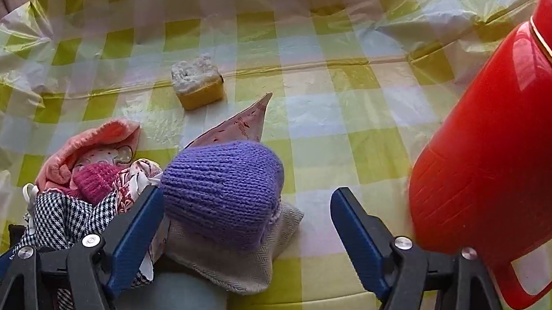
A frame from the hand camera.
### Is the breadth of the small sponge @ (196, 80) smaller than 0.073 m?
yes

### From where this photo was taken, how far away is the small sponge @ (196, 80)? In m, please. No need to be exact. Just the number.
0.27

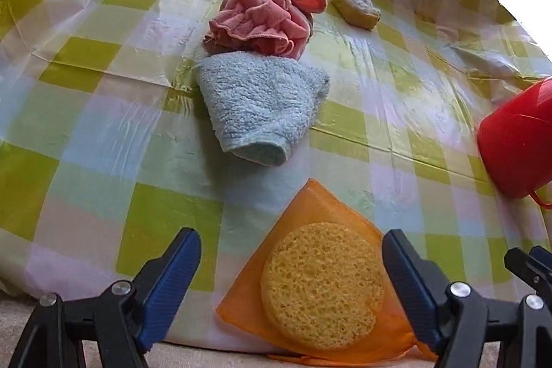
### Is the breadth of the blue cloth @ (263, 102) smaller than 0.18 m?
yes

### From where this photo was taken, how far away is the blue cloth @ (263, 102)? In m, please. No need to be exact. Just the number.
0.17

